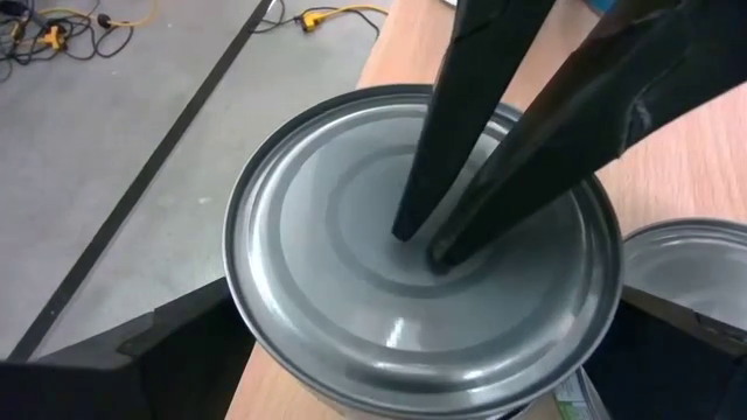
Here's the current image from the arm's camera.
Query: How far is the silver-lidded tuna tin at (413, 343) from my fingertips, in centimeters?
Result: about 3.6 cm
